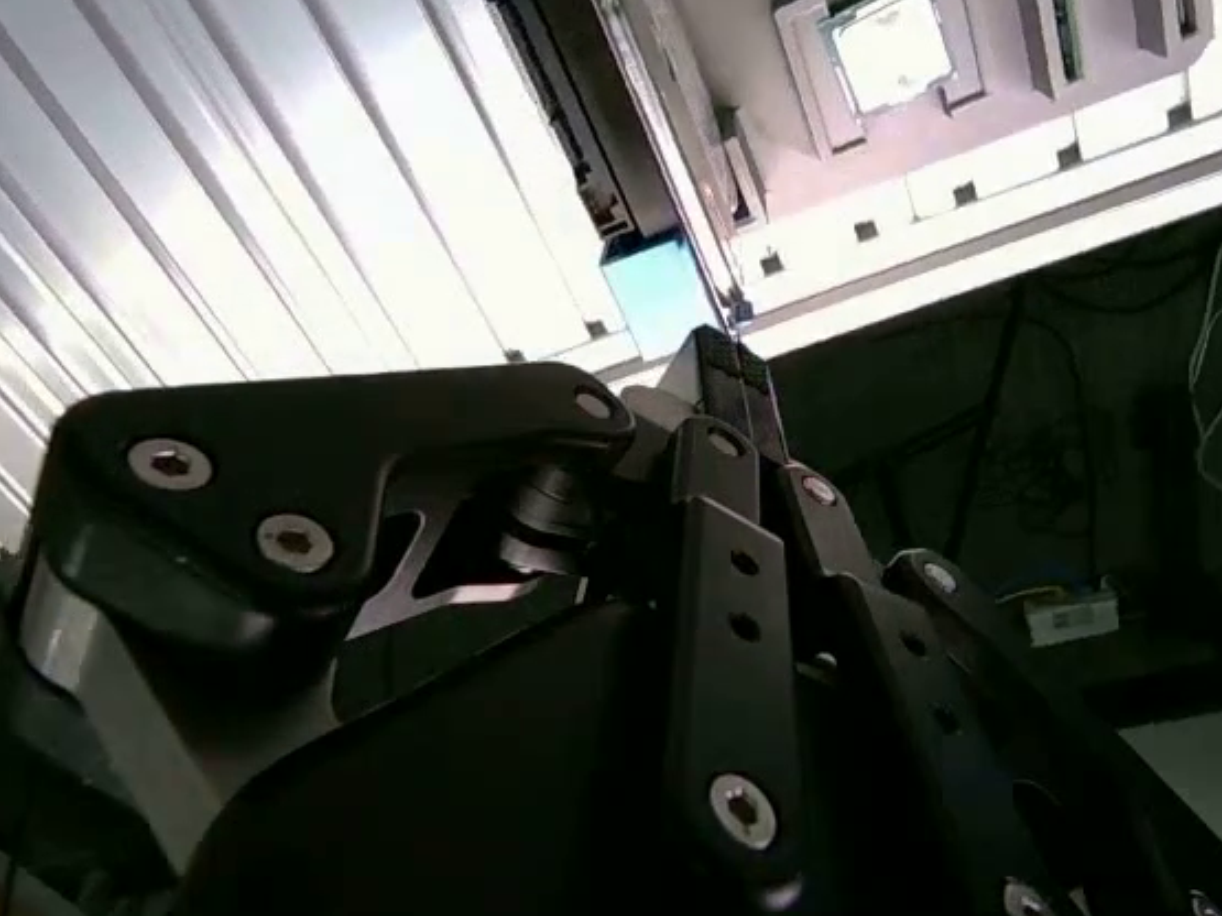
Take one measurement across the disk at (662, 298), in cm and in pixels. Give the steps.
Physical span: about 2.0 cm
Edge pixels: (624, 314), (703, 283)
Apparent span = sqrt((703 - 624)^2 + (314 - 283)^2) = 85 px
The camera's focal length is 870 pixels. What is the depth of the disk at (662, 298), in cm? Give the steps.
Depth = focal length * physical span / apparent span = 870 * 2.0 / 85 = 20.5 cm
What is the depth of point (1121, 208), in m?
0.34
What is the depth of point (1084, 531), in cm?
144.8
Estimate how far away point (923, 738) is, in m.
0.08
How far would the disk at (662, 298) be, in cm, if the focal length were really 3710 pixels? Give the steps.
Depth = focal length * physical span / apparent span = 3710 * 2.0 / 85 = 87.3 cm
